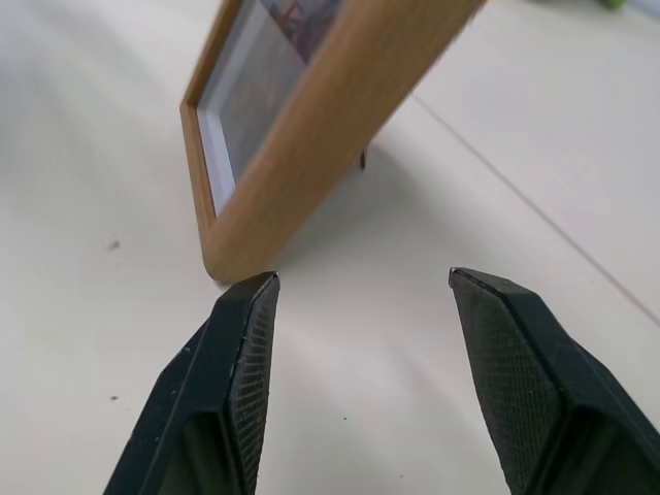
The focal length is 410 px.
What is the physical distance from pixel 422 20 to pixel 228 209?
0.307 feet

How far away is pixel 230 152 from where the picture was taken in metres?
0.192

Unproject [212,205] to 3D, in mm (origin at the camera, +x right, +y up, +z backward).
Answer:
(-53, 20, -192)

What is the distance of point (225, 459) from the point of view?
6.2 centimetres

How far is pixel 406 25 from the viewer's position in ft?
0.348

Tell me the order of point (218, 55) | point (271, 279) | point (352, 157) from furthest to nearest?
point (218, 55) > point (352, 157) > point (271, 279)

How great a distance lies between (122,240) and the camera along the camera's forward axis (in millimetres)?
178

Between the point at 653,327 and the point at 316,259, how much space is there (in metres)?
0.194

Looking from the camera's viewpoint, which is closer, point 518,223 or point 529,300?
point 529,300

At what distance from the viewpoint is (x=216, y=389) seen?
0.197 ft

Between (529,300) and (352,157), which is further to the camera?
(352,157)

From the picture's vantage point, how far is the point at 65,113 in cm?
21.5

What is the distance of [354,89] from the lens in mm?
117

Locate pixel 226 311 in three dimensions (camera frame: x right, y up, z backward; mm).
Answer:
(-18, -12, -74)

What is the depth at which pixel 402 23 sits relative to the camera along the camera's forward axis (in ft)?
0.346

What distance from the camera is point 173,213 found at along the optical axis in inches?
7.59

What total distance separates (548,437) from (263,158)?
0.111 metres

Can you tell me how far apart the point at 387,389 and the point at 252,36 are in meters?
0.178

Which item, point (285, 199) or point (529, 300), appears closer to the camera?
point (529, 300)

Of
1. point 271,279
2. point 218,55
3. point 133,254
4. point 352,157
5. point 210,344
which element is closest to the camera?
point 210,344

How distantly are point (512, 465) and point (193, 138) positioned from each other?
0.207m

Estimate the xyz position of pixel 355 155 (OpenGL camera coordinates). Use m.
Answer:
(0.010, 0.030, -0.135)

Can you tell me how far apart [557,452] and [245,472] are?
49 millimetres
